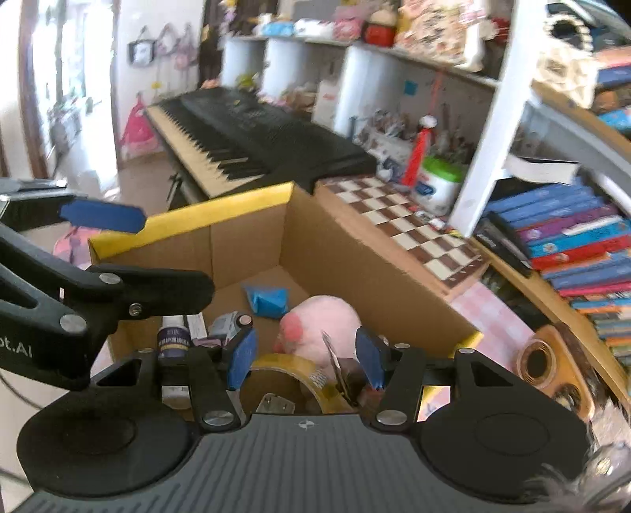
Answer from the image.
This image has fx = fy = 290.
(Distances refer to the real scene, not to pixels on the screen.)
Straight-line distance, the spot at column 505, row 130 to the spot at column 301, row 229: thirty-three centimetres.
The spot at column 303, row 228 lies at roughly thirty-one centimetres from the camera.
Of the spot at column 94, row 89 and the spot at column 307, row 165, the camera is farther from the spot at column 94, row 89.
